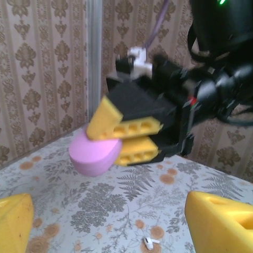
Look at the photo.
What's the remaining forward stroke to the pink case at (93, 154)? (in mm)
81 millimetres
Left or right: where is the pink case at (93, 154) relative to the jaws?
left
